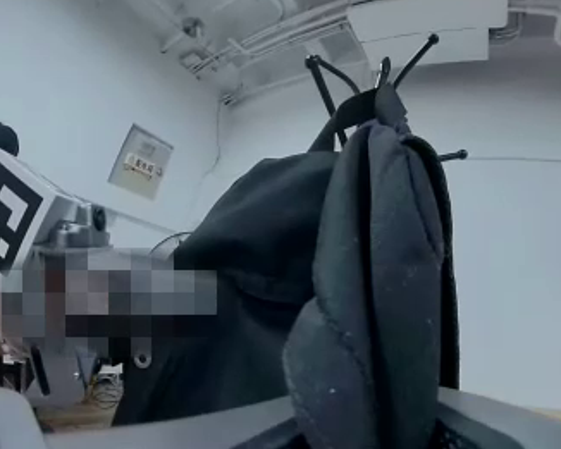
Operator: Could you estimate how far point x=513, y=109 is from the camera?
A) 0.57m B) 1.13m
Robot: B
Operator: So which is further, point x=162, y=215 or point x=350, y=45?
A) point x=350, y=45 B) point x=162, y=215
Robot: B
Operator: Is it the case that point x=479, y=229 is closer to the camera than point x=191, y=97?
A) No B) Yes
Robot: B
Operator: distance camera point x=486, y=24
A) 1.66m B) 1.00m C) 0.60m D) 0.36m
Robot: B
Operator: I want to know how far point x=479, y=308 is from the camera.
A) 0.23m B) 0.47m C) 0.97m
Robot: C
